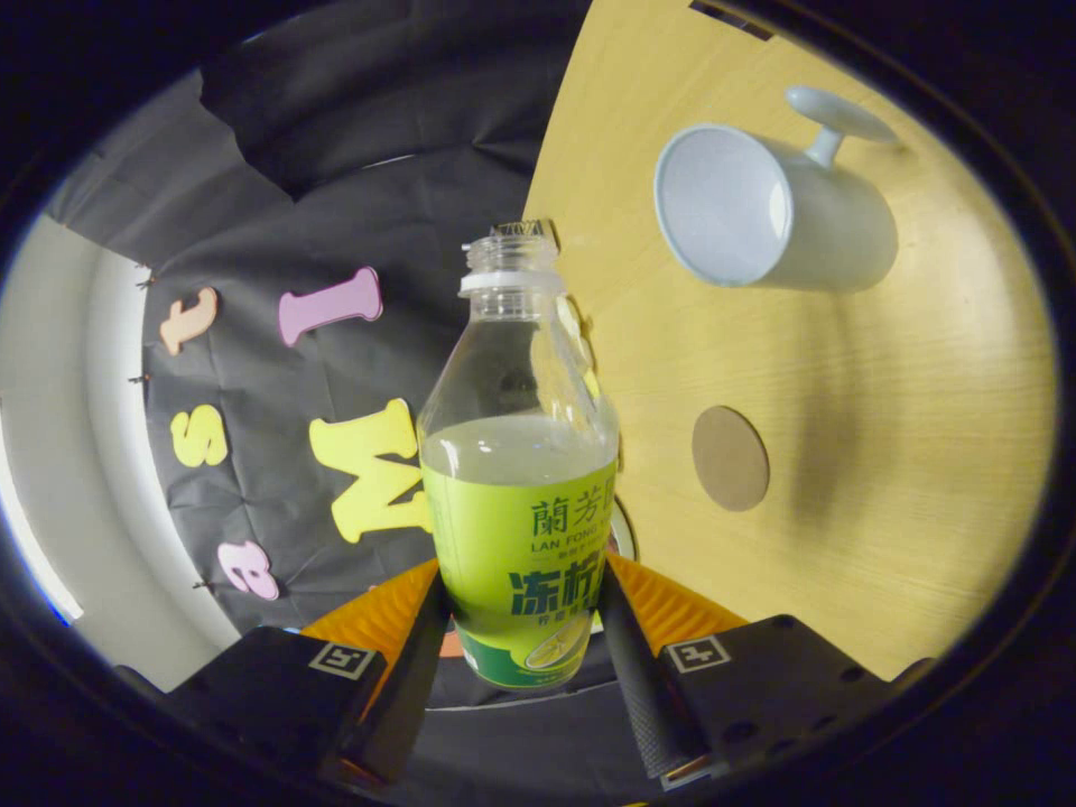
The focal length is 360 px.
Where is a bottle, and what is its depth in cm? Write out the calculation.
Location: (517, 429)
Endpoints: (420, 461), (614, 461)
Size in the image = 614 - 420 = 194 px
True size ~ 5.1 cm
Distance from the camera = focal length * true size / size in the image = 360 * 5.1 / 194 = 9.5 cm
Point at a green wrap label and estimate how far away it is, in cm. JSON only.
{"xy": [521, 536], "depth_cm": 8.6}
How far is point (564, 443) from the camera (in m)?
0.087
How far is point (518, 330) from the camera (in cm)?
9.4
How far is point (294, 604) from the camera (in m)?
0.758
